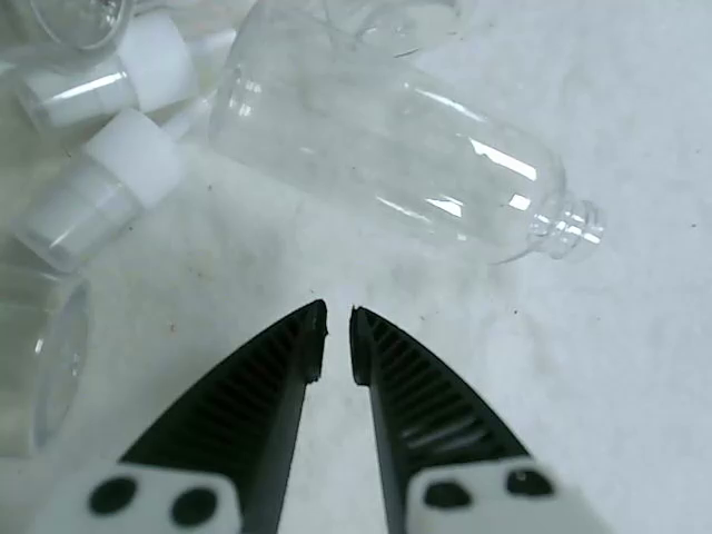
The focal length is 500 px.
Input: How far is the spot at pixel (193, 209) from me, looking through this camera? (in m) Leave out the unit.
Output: 0.157
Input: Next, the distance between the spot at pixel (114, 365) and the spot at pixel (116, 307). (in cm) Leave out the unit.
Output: 1.7
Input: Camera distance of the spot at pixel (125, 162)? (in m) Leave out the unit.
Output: 0.127
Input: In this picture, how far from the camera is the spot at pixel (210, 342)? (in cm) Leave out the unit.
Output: 15.5
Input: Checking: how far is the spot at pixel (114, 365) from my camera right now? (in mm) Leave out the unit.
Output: 147
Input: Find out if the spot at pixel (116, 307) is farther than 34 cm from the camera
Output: No.
